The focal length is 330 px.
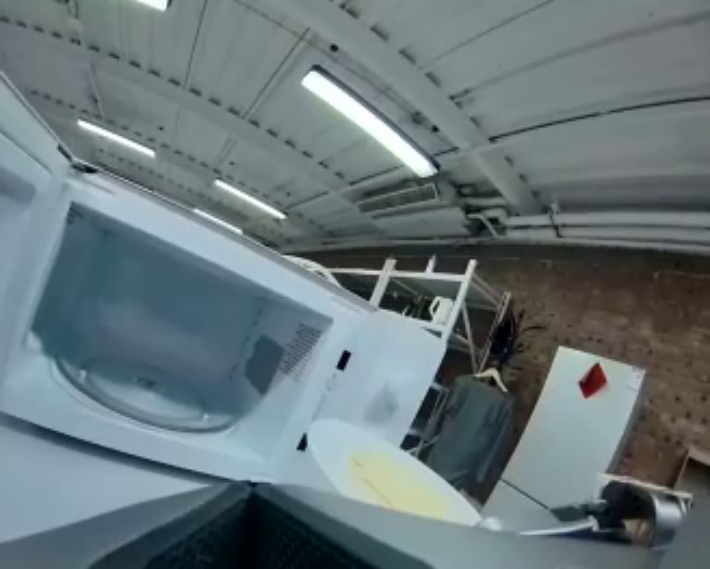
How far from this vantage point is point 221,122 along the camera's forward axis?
312.7 centimetres

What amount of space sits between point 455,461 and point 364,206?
277.2cm

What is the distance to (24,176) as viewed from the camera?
12.5 cm

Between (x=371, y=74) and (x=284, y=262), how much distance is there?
2.458 m

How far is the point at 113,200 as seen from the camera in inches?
8.40

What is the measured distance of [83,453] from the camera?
0.205 m

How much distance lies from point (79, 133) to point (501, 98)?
15.780 feet

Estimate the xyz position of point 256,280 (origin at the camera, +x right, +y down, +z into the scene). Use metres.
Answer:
(-0.088, -0.005, 0.288)

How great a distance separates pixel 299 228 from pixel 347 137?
1.677 meters

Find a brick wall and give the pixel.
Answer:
(654, 345)

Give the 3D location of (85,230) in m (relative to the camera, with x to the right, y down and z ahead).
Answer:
(-0.342, -0.084, 0.331)

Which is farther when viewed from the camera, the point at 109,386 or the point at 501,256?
the point at 501,256

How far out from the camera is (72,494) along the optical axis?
15.8 centimetres

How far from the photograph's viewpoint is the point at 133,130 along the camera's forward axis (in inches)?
135.57

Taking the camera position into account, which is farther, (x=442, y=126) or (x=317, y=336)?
(x=442, y=126)

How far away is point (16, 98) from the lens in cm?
9.1

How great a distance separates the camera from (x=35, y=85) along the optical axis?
2.666 metres

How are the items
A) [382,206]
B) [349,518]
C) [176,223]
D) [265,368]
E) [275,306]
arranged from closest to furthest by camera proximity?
[349,518] → [176,223] → [265,368] → [275,306] → [382,206]
